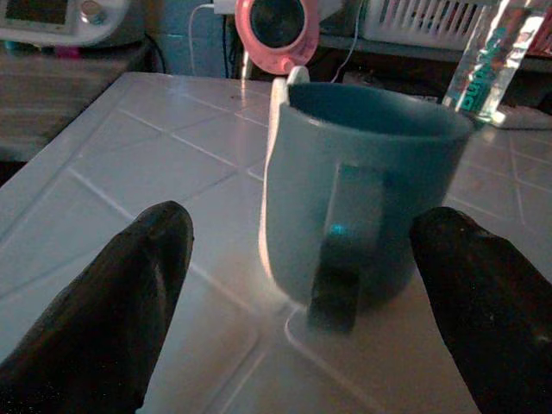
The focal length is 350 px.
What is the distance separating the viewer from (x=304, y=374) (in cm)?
13.1

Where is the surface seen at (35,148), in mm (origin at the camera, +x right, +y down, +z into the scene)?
(-192, -43, 278)

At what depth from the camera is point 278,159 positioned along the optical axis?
13.5cm

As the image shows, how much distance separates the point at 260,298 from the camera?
166 mm

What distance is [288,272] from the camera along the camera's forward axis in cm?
14.2

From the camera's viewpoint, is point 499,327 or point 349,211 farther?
point 349,211

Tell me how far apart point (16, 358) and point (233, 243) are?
150 mm

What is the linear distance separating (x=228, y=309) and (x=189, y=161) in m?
0.17

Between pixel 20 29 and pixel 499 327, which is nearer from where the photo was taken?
pixel 499 327

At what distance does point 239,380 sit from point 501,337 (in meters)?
0.09

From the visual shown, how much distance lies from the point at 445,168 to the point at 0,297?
0.628 feet

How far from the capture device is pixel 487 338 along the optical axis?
66 mm

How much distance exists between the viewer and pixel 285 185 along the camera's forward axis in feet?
0.44

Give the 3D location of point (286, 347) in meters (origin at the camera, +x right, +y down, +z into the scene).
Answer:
(0.004, 0.058, 0.142)

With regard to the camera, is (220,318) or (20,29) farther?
(20,29)

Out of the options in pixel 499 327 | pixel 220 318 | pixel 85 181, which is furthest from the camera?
pixel 85 181

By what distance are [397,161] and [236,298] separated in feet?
0.32

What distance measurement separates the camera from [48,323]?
5.6 cm

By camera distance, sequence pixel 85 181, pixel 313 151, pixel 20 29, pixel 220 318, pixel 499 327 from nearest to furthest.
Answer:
1. pixel 499 327
2. pixel 313 151
3. pixel 220 318
4. pixel 85 181
5. pixel 20 29

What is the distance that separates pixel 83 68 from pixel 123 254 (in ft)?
1.84

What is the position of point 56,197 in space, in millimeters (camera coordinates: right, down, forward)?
(-144, -4, 228)

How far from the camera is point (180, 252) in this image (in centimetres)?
9.1

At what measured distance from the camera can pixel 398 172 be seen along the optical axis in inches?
4.35
